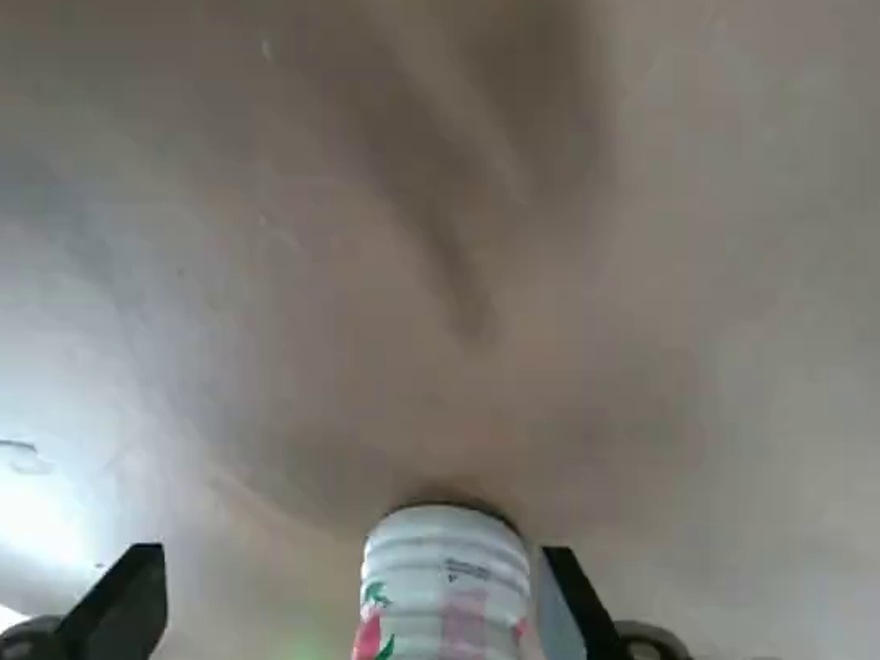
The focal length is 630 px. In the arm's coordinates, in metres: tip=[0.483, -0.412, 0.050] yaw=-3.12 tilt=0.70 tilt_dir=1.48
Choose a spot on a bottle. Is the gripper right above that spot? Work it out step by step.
Bottle: at (445, 572)
Going straight down, the gripper lands at: (381, 380)
Gap right in the picture ≈ 0.025 m
Gap up in the picture ≈ -0.067 m
Picture right, in the arm's axes = (cos(yaw), sin(yaw)) = (cos(-3.12), sin(-3.12)) = (-1.000, -0.022)
Picture up, in the arm's axes = (-sin(yaw), cos(yaw)) = (0.022, -1.000)
Move = gap right × picture right + gap up × picture up = 0.025 × (-1.000, -0.022) + (-0.067) × (0.022, -1.000) = (-0.026, 0.066) m
Target = tip + move = (0.483, -0.412) + (-0.026, 0.066) = (0.457, -0.346) m
Length of the move = √((-0.026)² + 0.066²) = 0.071 m
Lined up (within 0.02 m)? 0.071 ≥ 0.02, so no
